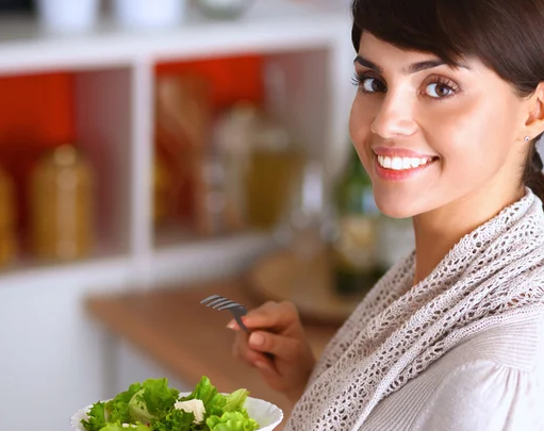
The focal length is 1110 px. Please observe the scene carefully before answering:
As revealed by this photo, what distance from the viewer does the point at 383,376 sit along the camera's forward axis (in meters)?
1.14

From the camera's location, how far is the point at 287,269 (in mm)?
2390

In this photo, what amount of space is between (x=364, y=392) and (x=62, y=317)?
1.31 meters

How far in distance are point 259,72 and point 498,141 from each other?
1.64 meters

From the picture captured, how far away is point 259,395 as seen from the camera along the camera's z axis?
6.17 feet

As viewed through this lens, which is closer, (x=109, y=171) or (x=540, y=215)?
(x=540, y=215)

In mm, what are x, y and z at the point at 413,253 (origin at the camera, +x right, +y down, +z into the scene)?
(172, 47, 1352)

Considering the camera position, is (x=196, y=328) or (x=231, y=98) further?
(x=231, y=98)

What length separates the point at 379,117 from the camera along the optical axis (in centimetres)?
109

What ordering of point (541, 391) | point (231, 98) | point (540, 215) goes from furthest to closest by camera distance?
point (231, 98) > point (540, 215) > point (541, 391)

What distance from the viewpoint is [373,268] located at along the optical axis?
2.22 meters

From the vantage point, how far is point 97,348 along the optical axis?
2.40 meters

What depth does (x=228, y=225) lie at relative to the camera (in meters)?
2.53

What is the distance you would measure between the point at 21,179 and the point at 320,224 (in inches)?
26.6

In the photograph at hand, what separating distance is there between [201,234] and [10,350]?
0.49 metres

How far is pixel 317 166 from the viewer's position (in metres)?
2.46

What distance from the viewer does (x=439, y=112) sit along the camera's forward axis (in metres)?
1.06

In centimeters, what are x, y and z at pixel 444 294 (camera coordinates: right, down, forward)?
(17, 8, 112)

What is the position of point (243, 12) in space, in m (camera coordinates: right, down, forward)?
(-0.06, -0.44, 2.41)

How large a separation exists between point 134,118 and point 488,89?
4.31ft

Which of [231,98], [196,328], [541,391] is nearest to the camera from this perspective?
[541,391]

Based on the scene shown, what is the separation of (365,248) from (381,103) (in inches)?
43.5

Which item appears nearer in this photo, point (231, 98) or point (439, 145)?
point (439, 145)
